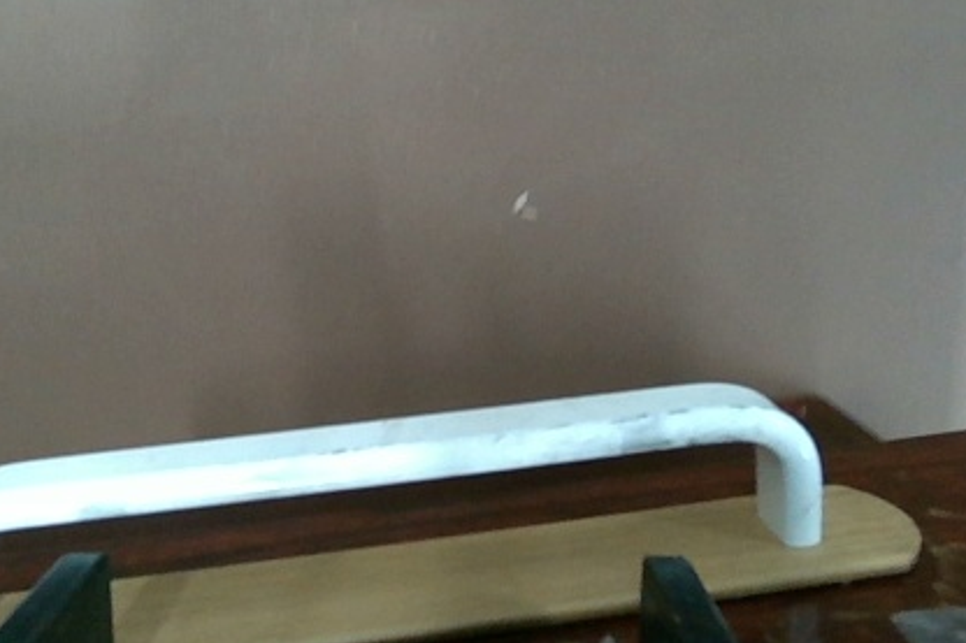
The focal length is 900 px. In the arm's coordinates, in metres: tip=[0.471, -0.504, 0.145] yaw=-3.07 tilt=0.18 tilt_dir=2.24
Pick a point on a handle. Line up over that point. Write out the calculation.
Handle: pixel (356, 456)
Going straight down, the gripper lands at: (375, 601)
Offset right in the picture ≈ -0.002 m
Offset up in the picture ≈ 0.029 m
Picture right, in the arm's axes = (cos(yaw), sin(yaw)) = (cos(-3.07), sin(-3.07)) = (-0.997, -0.072)
Picture up, in the arm's axes = (-sin(yaw), cos(yaw)) = (0.072, -0.997)
Move = offset right × picture right + offset up × picture up = -0.002 × (-0.997, -0.072) + 0.029 × (0.072, -0.997) = (0.004, -0.029) m
Goal = tip + move = (0.471, -0.504) + (0.004, -0.029) = (0.475, -0.533) m
Distance to move = √(0.004² + (-0.029)²) = 0.029 m
Already lined up (within 0.02 m)? 0.029 ≥ 0.02, so no
